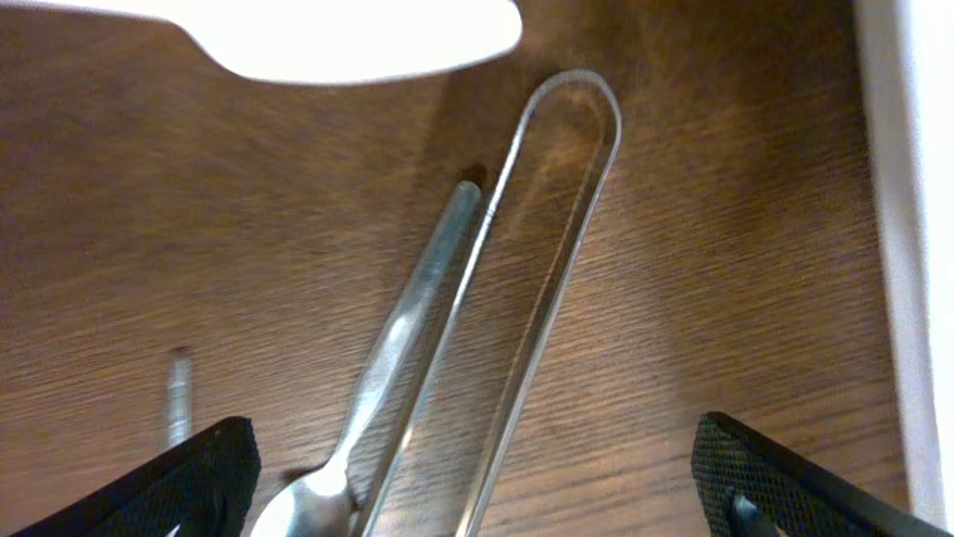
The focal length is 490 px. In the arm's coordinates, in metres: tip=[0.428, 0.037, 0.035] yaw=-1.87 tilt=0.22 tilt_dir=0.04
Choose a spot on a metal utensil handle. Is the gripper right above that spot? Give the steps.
Metal utensil handle: pixel (409, 313)
Going straight down, the gripper lands at: (488, 350)
Gap right in the picture ≈ -0.023 m
Gap up in the picture ≈ 0.011 m
Picture right, in the arm's axes = (cos(yaw), sin(yaw)) = (cos(-1.87), sin(-1.87)) = (-0.295, -0.956)
Picture up, in the arm's axes = (-sin(yaw), cos(yaw)) = (0.956, -0.295)
Move = gap right × picture right + gap up × picture up = -0.023 × (-0.295, -0.956) + 0.011 × (0.956, -0.295) = (0.017, 0.019) m
Goal = tip + move = (0.428, 0.037) + (0.017, 0.019) = (0.445, 0.056) m
Length of the move = √(0.017² + 0.019²) = 0.025 m
Lined up (within 0.02 m)? 0.025 ≥ 0.02, so no
